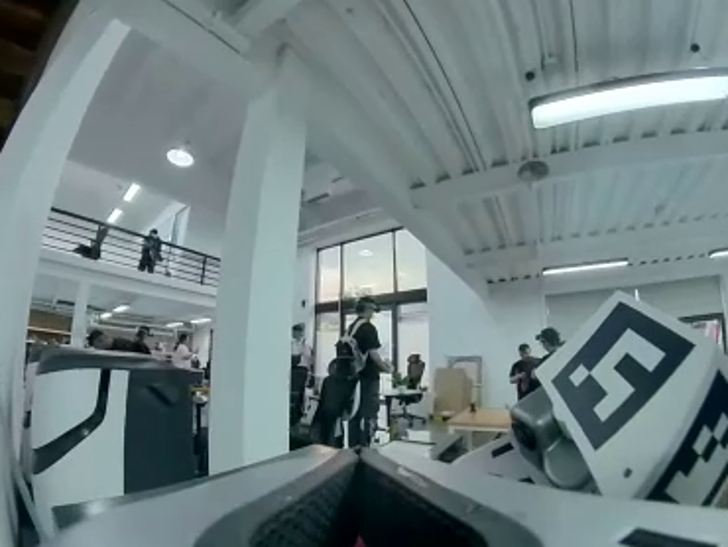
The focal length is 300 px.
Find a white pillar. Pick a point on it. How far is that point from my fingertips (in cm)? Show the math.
Where the fingertips would meet: pixel (374, 441), depth ≈ 11.0 cm
White pillar: pixel (260, 241), depth ≈ 106.9 cm
Forward = object depth − fingertip depth = 106.9 − 11.0 = 95.9 cm
Right of the fingertips ≈ -35.4 cm
Down from the fingertips ≈ -29.3 cm
Distance = √(forward² + right² + down²) = √(95.9² + (-35.4)² + (-29.3)²) = 106.3 cm
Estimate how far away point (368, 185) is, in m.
2.157
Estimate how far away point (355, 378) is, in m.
2.448
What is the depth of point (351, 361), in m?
2.412
